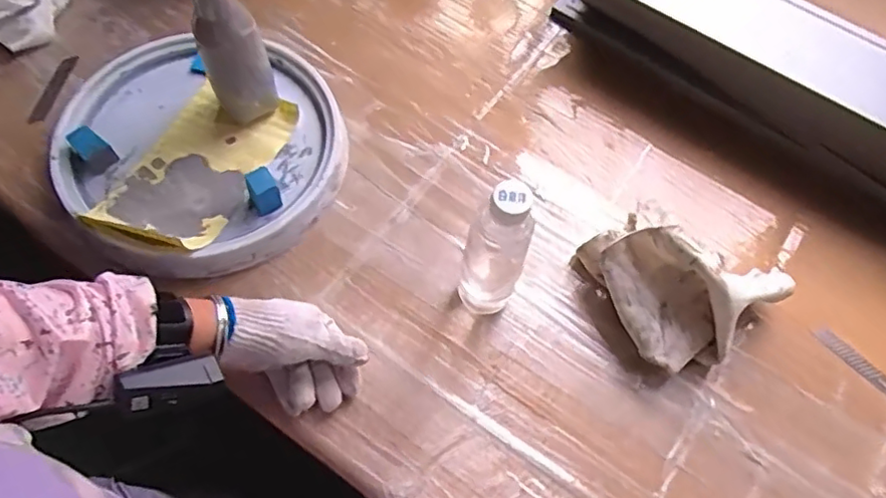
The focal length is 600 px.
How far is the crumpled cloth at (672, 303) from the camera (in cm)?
59.7
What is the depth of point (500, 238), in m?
0.508
